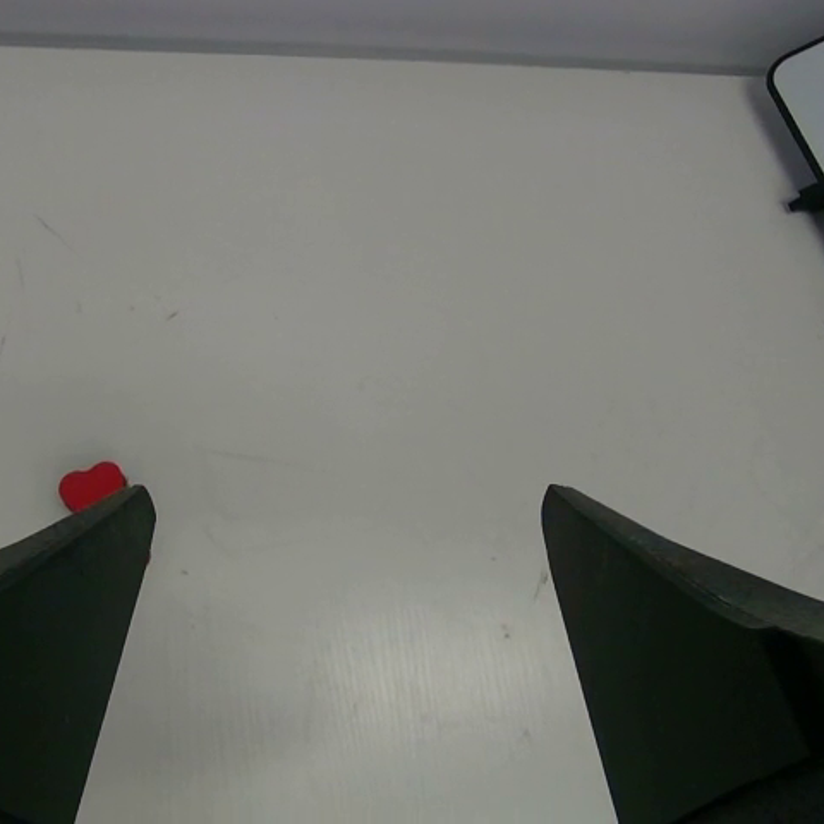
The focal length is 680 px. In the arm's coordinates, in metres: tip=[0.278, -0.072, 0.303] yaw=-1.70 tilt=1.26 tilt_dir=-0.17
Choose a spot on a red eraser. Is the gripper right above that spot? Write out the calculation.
Red eraser: pixel (83, 488)
Where the gripper would land: (288, 620)
Error right in the image ~ -0.128 m
Error up in the image ~ 0.073 m
Image right, in the arm's axes = (cos(yaw), sin(yaw)) = (cos(-1.70), sin(-1.70)) = (-0.129, -0.992)
Image up, in the arm's axes = (-sin(yaw), cos(yaw)) = (0.992, -0.129)
Move = error right * image right + error up * image up = -0.128 * (-0.129, -0.992) + 0.073 * (0.992, -0.129) = (0.089, 0.118) m
New position = tip + move = (0.278, -0.072) + (0.089, 0.118) = (0.367, 0.046) m
Distance to move = sqrt(0.089**2 + 0.118**2) = 0.148 m
Lined up (within 0.02 m)? 0.148 >= 0.02, so no
